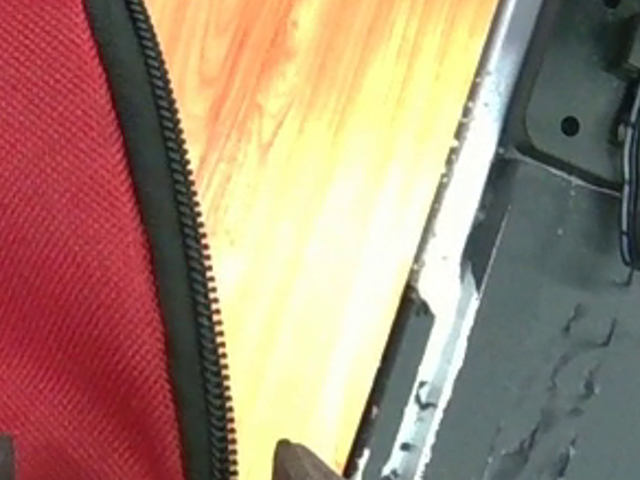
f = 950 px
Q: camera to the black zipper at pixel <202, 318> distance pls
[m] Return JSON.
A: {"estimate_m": 0.142}
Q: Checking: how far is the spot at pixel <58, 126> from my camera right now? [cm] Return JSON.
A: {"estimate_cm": 14.6}
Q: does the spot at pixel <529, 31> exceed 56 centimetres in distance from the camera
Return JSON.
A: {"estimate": false}
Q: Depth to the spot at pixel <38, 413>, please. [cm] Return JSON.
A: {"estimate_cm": 15.5}
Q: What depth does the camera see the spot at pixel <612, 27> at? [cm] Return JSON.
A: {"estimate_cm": 30.4}
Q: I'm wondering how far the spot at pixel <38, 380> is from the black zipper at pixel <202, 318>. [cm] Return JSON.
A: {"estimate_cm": 3.4}
